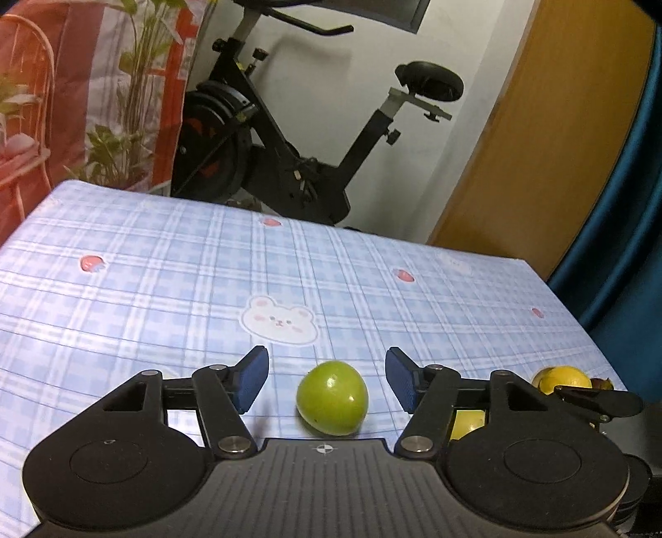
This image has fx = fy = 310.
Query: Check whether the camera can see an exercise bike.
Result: Yes
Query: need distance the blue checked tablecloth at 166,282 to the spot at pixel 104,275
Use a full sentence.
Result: Measured point to point, the blue checked tablecloth at 166,282 and the spot at pixel 104,275 are 60 mm apart.
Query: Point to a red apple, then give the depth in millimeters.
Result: I can't find the red apple in this picture.
